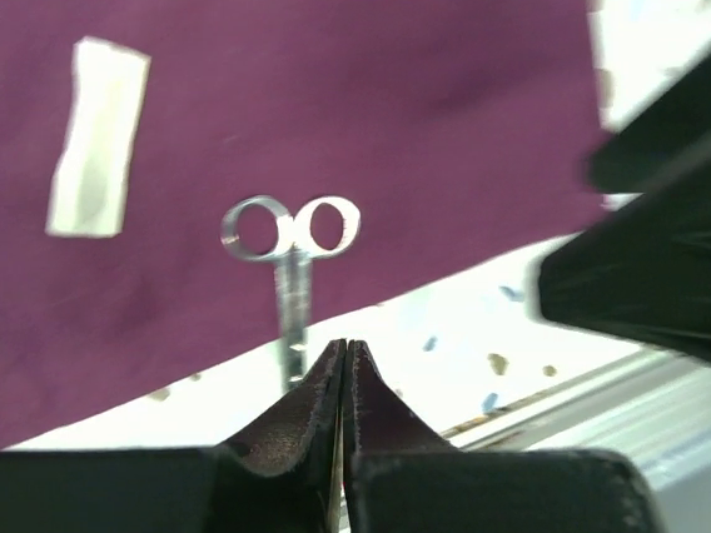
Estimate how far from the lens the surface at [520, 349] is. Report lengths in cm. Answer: Approximately 28.1 centimeters.
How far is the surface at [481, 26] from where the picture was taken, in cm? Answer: It's roughly 21.7 centimeters from the lens.
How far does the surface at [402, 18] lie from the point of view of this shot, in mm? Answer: Looks like 207 millimeters.
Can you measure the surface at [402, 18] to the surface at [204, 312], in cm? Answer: The distance is about 15.4 centimeters.
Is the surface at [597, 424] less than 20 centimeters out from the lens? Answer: No
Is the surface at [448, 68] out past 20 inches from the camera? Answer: No
